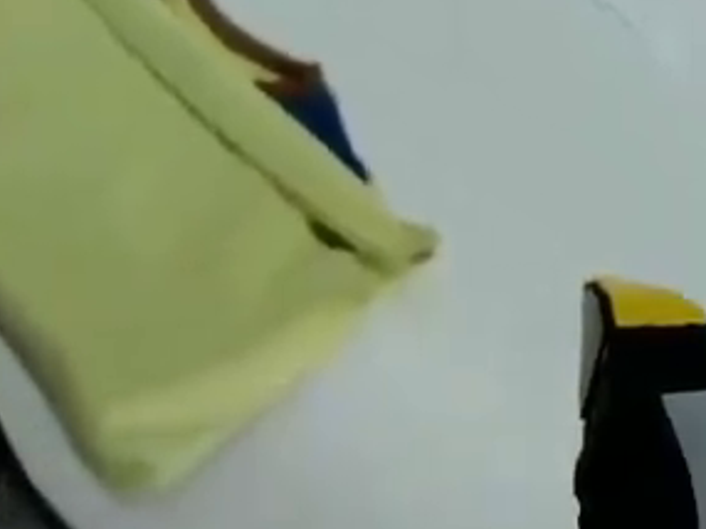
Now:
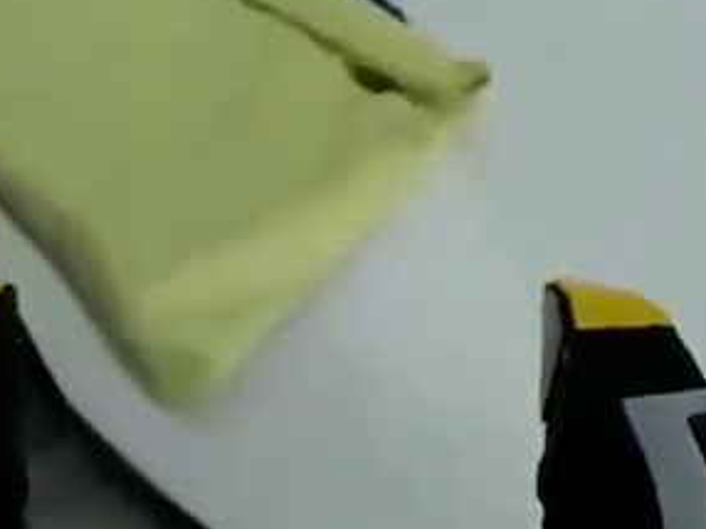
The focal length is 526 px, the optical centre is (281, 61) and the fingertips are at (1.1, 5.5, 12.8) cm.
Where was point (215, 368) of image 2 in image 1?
[161, 476]
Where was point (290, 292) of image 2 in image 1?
[233, 419]
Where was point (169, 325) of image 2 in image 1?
[124, 436]
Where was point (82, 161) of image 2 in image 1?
[57, 281]
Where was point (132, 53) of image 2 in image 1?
[109, 180]
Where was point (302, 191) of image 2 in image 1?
[251, 335]
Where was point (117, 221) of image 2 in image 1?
[84, 340]
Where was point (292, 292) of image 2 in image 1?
[236, 419]
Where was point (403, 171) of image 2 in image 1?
[344, 328]
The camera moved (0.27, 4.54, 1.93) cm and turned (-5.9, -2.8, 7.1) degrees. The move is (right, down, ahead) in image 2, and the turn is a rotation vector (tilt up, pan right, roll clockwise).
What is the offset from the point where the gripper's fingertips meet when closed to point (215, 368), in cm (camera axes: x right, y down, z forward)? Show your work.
In image 1: (161, 476)
Lens distortion: too large to triangulate
Depth by eye ≈ 14.3 cm
Right of the camera ≈ -2.1 cm
Down from the camera ≈ 9.6 cm
Offset = (right, down, depth) - fingertips = (-2.1, 9.6, 14.3) - (1.1, 5.5, 12.8) = (-3.2, 4.1, 1.5) cm
Between the fingers? no
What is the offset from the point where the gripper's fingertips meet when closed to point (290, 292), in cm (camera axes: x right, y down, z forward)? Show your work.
In image 1: (233, 419)
Lens distortion: too large to triangulate
Depth by eye ≈ 16.3 cm
Right of the camera ≈ 0.3 cm
Down from the camera ≈ 7.7 cm
Offset = (right, down, depth) - fingertips = (0.3, 7.7, 16.3) - (1.1, 5.5, 12.8) = (-0.8, 2.2, 3.5) cm
Between the fingers? no
